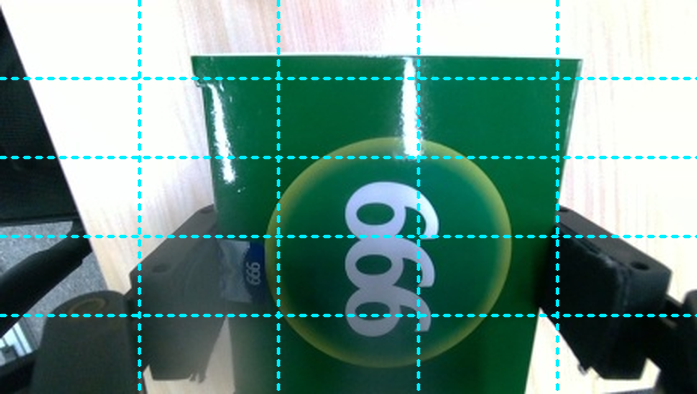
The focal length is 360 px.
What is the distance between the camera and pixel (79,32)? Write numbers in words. One hundred seventy-seven millimetres.
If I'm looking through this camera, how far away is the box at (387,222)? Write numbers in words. Seventy-five millimetres.
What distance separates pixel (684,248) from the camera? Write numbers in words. Two hundred eleven millimetres.
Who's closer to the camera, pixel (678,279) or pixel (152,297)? Pixel (152,297).
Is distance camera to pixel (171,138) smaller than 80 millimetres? No.
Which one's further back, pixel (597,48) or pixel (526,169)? Pixel (597,48).
